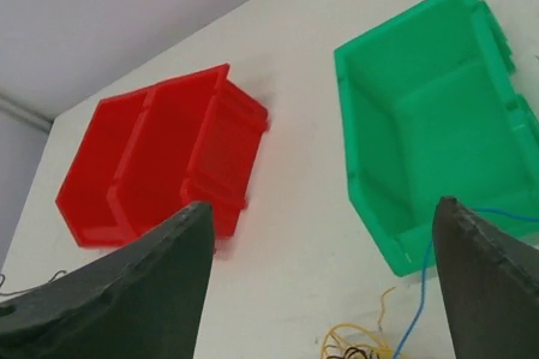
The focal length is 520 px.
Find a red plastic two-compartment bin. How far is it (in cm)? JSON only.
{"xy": [166, 155], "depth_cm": 57.5}
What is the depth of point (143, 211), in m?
0.54
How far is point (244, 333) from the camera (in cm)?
44.5
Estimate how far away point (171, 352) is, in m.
0.11
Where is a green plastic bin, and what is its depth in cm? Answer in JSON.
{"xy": [444, 137], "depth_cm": 41.8}
